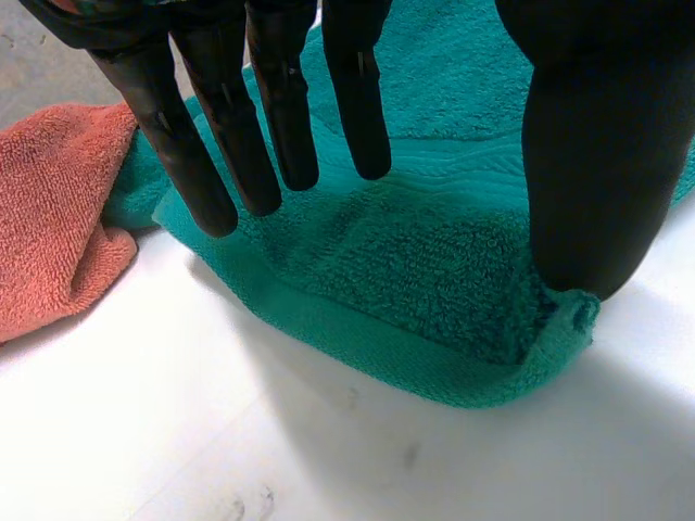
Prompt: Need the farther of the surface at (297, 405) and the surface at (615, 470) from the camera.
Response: the surface at (297, 405)

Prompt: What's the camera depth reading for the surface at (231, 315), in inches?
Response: approximately 7.1 inches

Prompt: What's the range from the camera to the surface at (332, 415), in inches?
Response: approximately 5.1 inches

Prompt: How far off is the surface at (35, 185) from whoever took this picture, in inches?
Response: approximately 8.7 inches

